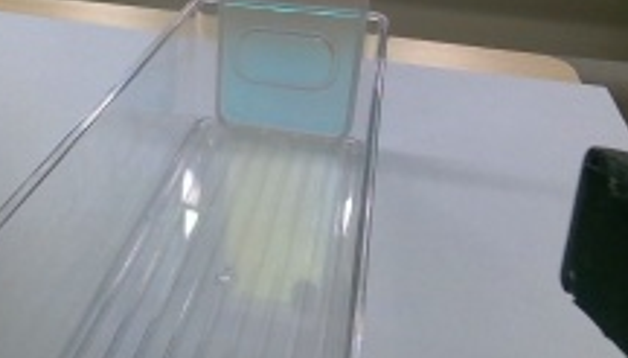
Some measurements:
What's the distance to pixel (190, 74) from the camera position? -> Pixel (190, 74) is at a depth of 32.1 centimeters.
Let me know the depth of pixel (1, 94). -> The range from the camera to pixel (1, 94) is 36.0 centimeters.
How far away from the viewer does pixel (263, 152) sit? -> Seen from the camera, pixel (263, 152) lies at a depth of 33.3 centimeters.
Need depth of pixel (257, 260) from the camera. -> Looking through the camera, pixel (257, 260) is about 26.7 centimeters away.
